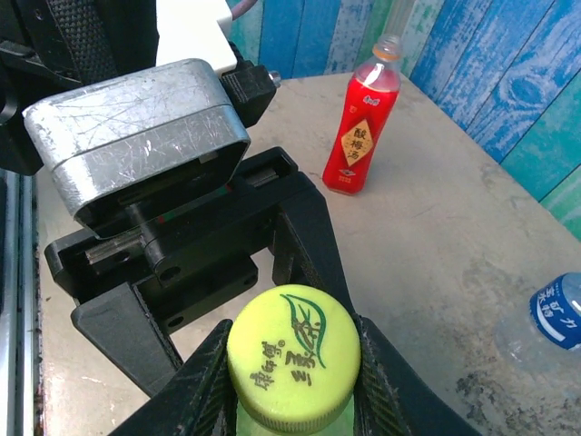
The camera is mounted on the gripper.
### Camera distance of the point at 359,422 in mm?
~85 mm.

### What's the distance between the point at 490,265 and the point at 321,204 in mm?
~432 mm.

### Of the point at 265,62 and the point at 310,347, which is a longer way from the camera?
The point at 265,62.

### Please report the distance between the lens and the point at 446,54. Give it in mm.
~696 mm.

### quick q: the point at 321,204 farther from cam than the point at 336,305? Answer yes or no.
Yes.

